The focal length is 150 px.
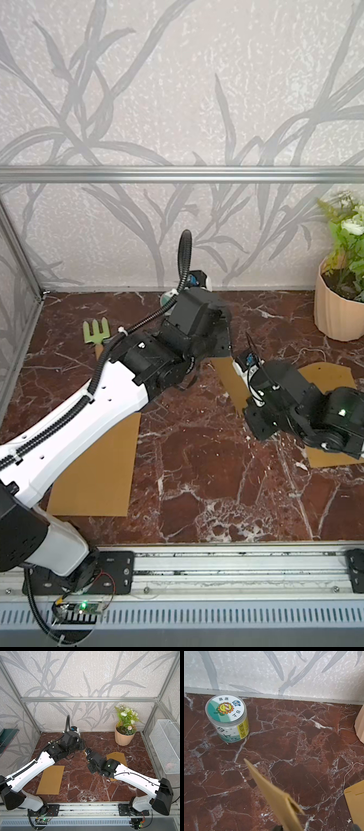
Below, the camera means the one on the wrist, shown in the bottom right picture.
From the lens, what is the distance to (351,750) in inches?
17.85

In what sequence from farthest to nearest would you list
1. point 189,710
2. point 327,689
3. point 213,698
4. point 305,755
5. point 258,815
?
point 327,689 > point 189,710 > point 305,755 > point 213,698 > point 258,815

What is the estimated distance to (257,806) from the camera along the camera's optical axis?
372mm

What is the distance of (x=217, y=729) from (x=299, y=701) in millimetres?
281

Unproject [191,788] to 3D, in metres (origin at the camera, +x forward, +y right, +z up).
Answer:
(0.392, -0.174, -0.102)

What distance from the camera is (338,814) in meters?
0.360

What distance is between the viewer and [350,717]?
1.716ft

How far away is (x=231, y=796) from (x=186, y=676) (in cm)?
35.7

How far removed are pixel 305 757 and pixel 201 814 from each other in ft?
0.895

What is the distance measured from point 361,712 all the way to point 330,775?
225 millimetres

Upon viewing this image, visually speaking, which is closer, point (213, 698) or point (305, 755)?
point (213, 698)

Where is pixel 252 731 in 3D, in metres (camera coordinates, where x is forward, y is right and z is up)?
(0.471, -0.056, 0.027)

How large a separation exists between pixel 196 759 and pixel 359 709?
1.857 feet

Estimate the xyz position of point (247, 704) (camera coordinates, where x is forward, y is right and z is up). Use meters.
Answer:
(0.517, -0.074, 0.108)

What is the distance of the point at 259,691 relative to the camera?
0.563 m

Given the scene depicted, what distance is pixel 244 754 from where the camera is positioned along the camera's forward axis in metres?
0.435

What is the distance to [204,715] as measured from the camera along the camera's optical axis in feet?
1.604

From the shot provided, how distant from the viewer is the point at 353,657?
1.458 feet

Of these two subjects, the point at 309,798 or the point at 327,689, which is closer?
the point at 309,798

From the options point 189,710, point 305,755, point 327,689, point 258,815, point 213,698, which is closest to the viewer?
point 258,815

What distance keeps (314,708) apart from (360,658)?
0.216 meters

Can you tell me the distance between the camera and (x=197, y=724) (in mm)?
472
